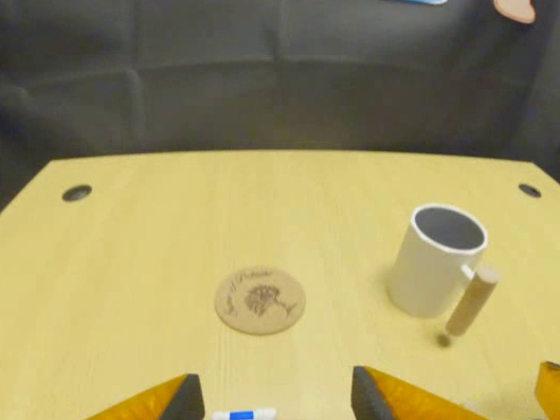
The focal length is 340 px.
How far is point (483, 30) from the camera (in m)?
0.578
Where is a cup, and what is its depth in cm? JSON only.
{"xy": [435, 272], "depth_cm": 31.9}
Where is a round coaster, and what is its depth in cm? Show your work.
Position in the image: (260, 296)
Edge pixels: (215, 300), (305, 300)
Size in pixels = 305 - 215 = 90 px
Actual size ≈ 10.4 cm
Distance from the camera = focal length × actual size / size in pixels = 340 × 10.4 / 90 = 39.3 cm
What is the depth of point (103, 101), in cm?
72.1
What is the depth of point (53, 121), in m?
0.733
